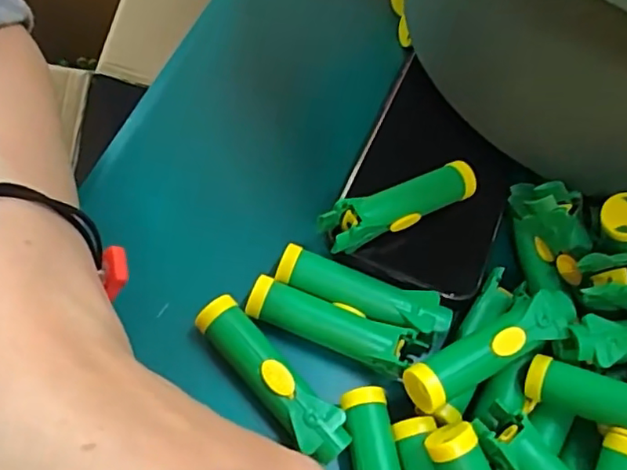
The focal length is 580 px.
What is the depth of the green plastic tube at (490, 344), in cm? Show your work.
Edges: (407, 394), (571, 300)
Physical size ≈ 8.0 cm
Size in the image = √((571 - 407)² + (394 - 300)²) = 189 px
Distance from the camera = focal length · physical size / size in the image = 580 · 8.0 / 189 = 24.6 cm
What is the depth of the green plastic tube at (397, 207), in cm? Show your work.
Edges: (324, 232), (470, 167)
Physical size ≈ 7.6 cm
Size in the image = √((470 - 324)² + (232 - 167)²) = 160 px
Distance from the camera = focal length · physical size / size in the image = 580 · 7.6 / 160 = 27.6 cm
